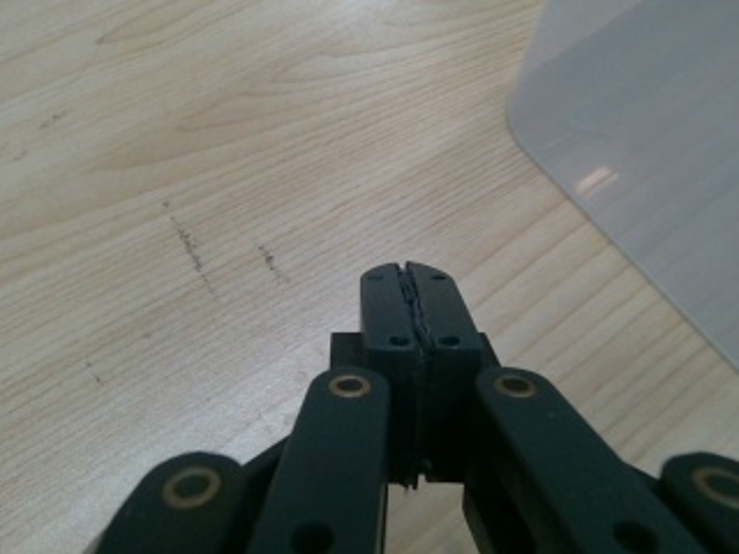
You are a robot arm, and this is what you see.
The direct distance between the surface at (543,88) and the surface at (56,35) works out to 0.191 meters.
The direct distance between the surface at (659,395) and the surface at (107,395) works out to 0.165 meters.
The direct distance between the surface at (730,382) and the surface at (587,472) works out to 0.133 meters.
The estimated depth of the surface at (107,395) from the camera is 0.145 meters.
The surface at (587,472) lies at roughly 0.056 meters from the camera.
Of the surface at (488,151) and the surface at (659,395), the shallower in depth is the surface at (659,395).
